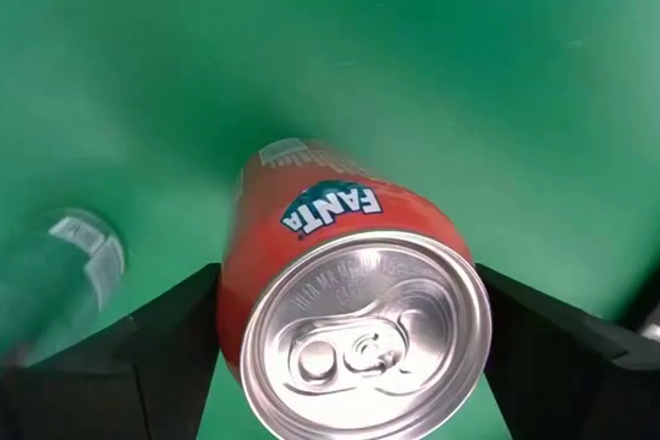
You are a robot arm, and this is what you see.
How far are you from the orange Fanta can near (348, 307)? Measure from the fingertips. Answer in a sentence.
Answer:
From the fingertips, the distance to the orange Fanta can near (348, 307) comes to 3.0 cm.
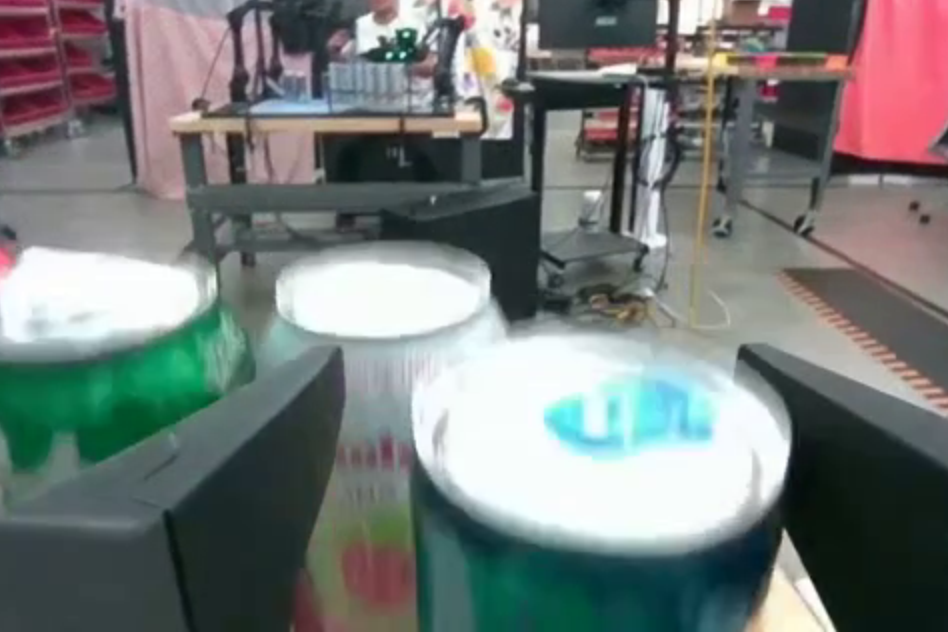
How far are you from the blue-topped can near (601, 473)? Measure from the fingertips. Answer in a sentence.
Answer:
From the fingertips, the distance to the blue-topped can near (601, 473) comes to 3.1 cm.
